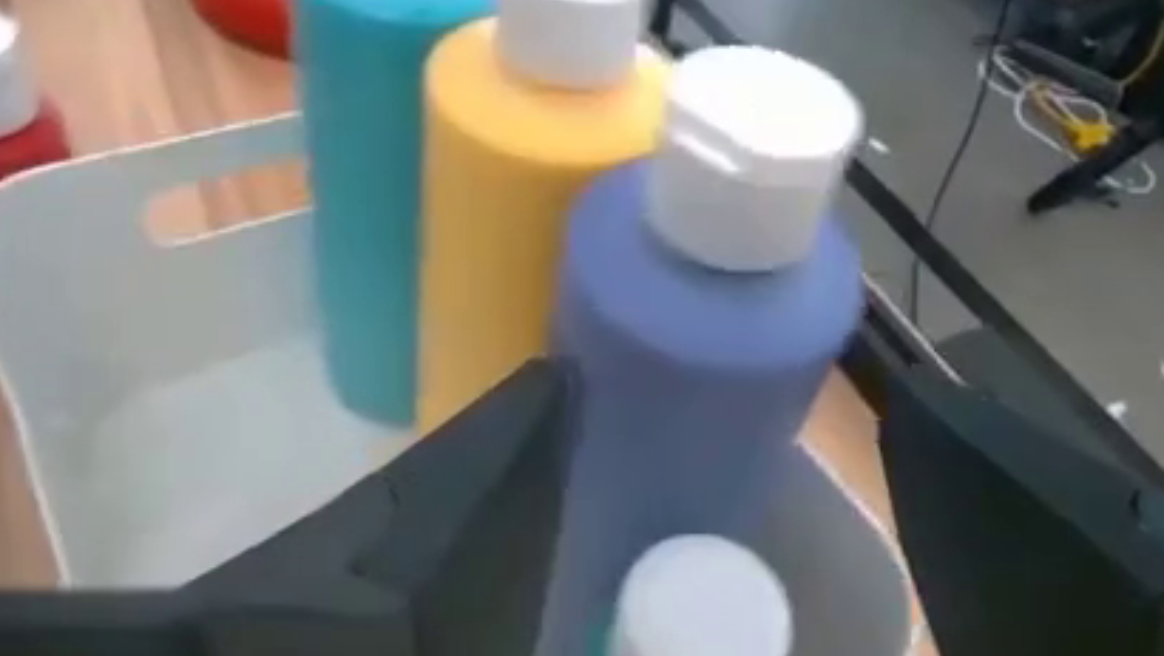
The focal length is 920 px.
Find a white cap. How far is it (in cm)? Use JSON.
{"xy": [765, 117], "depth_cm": 12.7}
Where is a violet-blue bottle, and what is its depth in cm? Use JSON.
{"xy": [708, 305], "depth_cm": 13.6}
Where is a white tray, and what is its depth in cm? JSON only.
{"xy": [191, 441], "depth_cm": 25.8}
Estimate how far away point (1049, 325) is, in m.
1.653
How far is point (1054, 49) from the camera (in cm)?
229.7
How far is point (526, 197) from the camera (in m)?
0.164
